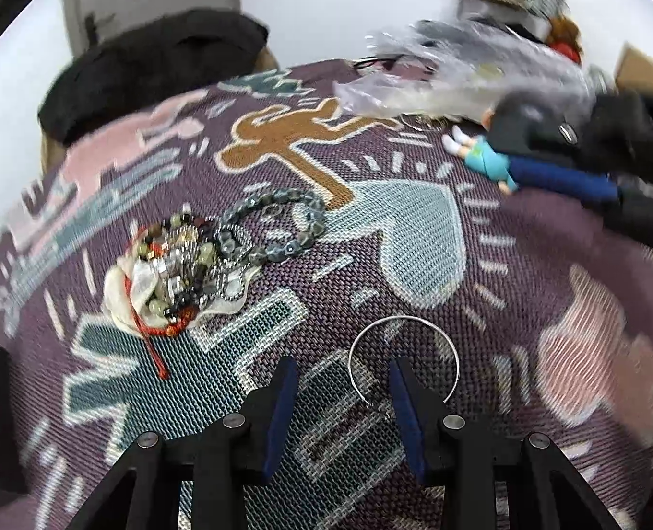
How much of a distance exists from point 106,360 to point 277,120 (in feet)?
0.842

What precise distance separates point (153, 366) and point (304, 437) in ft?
0.273

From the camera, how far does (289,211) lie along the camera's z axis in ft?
0.612

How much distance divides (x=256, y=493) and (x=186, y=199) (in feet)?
0.639

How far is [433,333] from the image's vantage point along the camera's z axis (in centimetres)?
13.3

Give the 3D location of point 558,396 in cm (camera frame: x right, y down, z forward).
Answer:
(11.7, 6.4, 10.4)

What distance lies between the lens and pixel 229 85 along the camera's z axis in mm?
329

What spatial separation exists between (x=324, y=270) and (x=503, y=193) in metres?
0.160

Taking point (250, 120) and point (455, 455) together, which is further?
point (250, 120)

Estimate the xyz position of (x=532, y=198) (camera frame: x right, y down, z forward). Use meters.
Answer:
(0.168, -0.059, 0.197)

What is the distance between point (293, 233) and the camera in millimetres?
175

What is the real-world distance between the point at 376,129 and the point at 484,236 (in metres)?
0.152

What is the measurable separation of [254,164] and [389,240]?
5.01 inches

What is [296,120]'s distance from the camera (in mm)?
270

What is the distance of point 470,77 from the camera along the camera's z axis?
201mm

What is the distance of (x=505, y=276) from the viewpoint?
150 millimetres

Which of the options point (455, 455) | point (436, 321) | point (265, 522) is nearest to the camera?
point (455, 455)

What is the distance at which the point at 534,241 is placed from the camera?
167mm

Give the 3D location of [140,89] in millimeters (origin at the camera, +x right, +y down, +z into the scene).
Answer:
(-346, -332, 394)

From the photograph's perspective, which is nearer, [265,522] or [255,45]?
[265,522]

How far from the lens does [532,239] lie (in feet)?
0.551

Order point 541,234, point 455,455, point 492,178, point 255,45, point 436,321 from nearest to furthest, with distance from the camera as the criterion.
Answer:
1. point 455,455
2. point 436,321
3. point 541,234
4. point 492,178
5. point 255,45

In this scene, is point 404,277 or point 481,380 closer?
point 481,380
